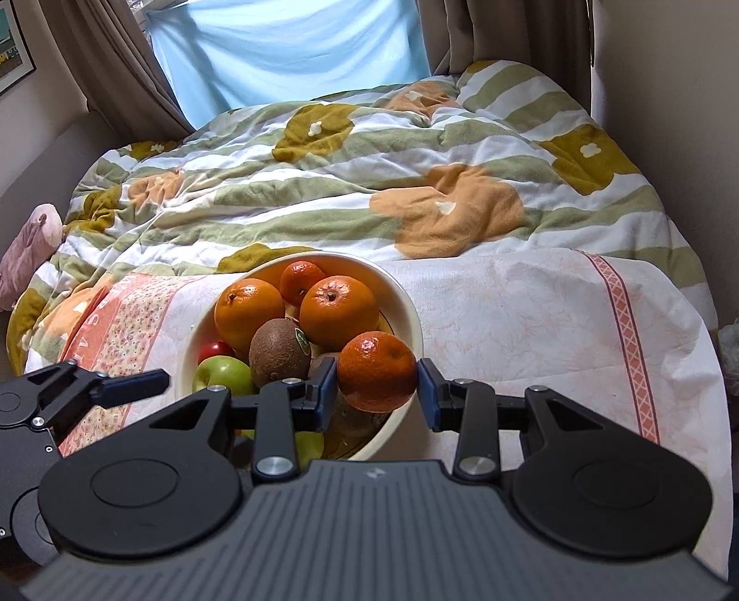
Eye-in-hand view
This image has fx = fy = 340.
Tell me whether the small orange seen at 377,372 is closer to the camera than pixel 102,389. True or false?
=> True
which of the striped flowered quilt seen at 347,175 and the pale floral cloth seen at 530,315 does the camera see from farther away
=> The striped flowered quilt
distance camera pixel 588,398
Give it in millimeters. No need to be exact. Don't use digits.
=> Two hundred three millimetres
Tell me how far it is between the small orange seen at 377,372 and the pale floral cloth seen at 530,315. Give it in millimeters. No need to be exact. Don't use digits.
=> One hundred seventy-nine millimetres
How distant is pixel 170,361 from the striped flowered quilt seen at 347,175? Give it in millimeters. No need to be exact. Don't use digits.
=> Five hundred seventy-seven millimetres
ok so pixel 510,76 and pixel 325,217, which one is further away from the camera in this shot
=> Pixel 510,76
